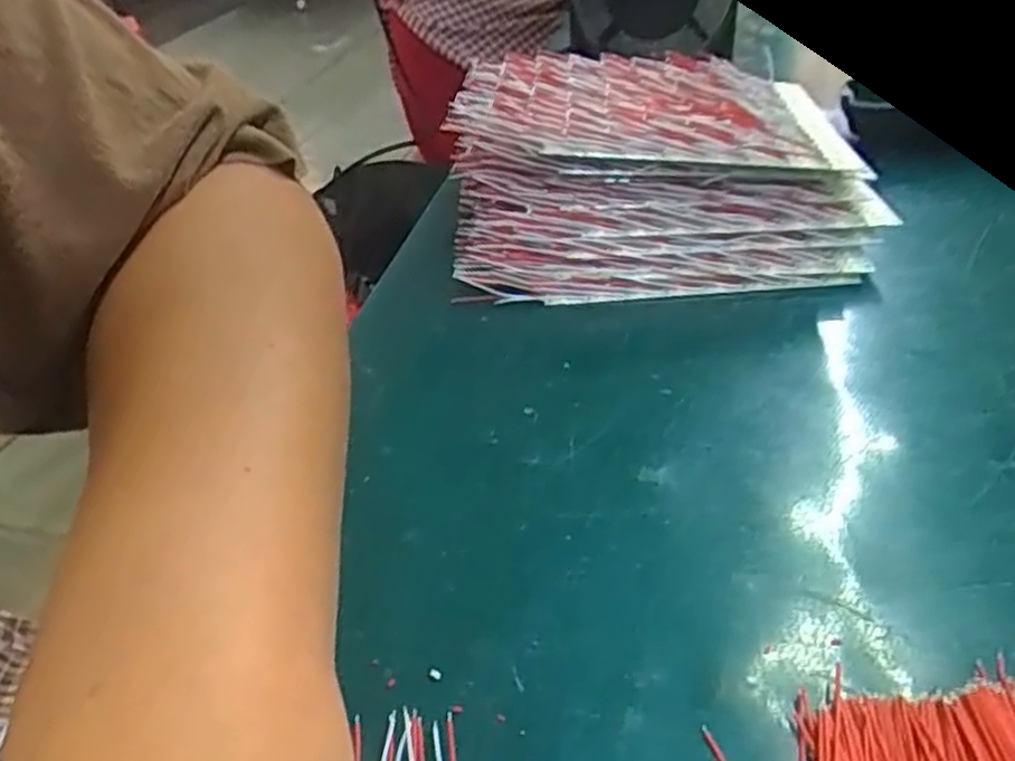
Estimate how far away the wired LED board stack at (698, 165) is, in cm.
40.4
